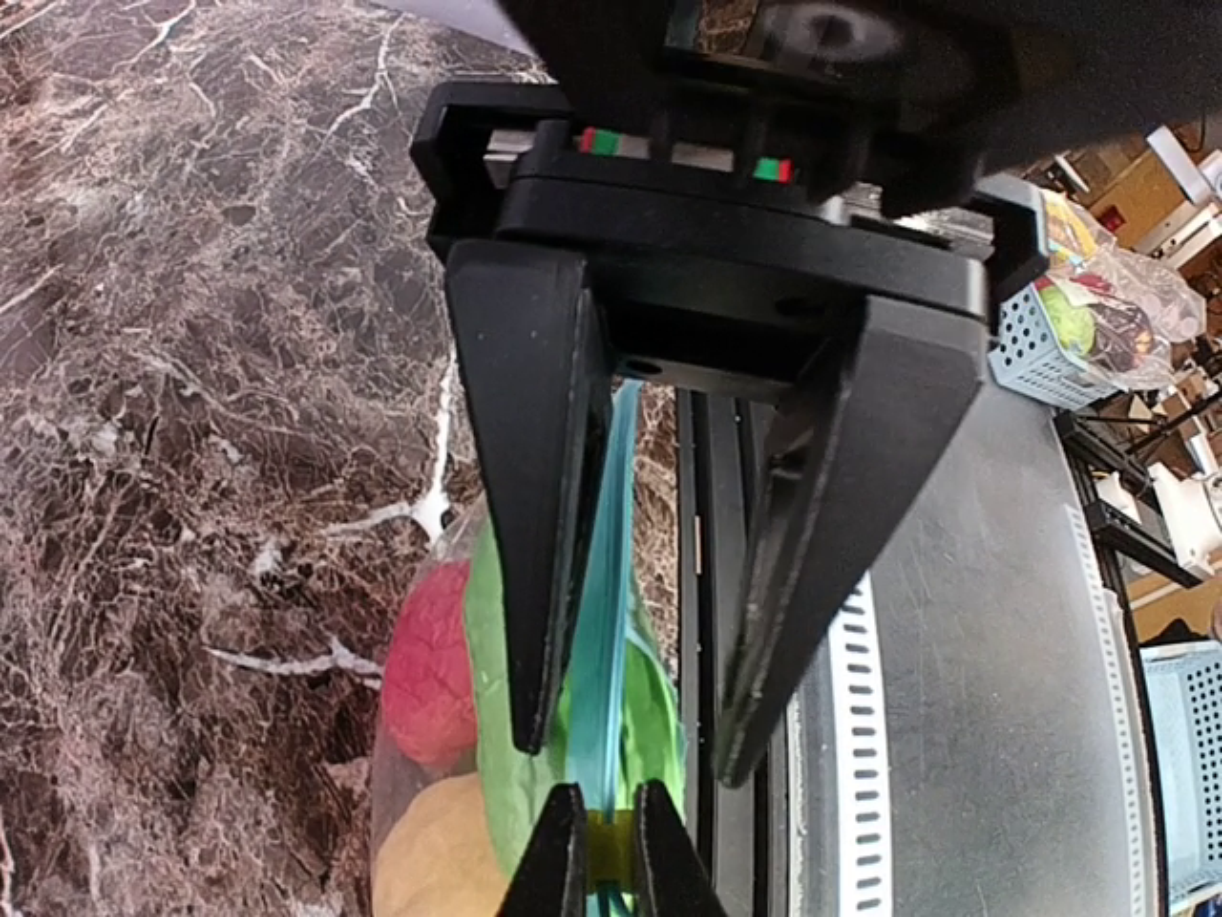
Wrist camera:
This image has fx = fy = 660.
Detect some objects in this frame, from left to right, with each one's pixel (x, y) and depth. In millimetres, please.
- orange vegetable: [438, 860]; 120 mm
- green plastic object: [516, 786]; 110 mm
- clear plastic bag: [1114, 308]; 488 mm

